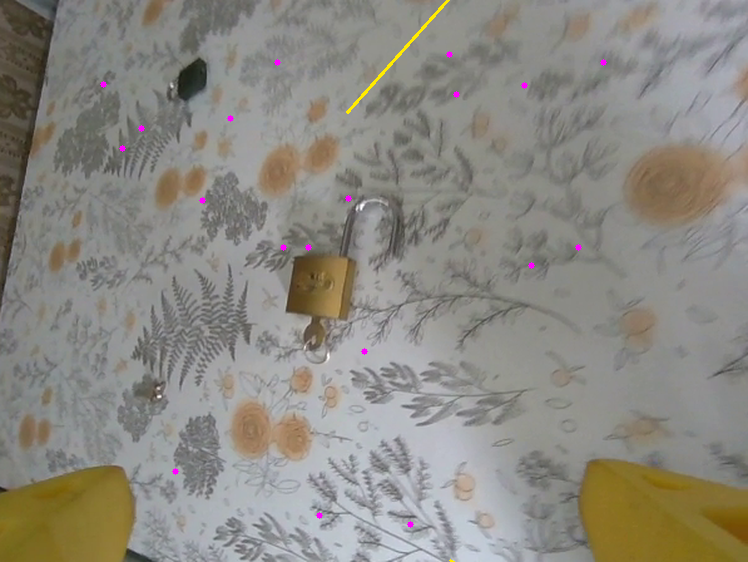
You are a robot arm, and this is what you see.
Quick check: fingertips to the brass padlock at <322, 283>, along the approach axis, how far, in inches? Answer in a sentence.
Measured along the approach axis, the fingertips are short of the brass padlock at <322, 283> by 8.6 inches.
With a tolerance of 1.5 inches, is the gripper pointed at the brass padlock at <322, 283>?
no
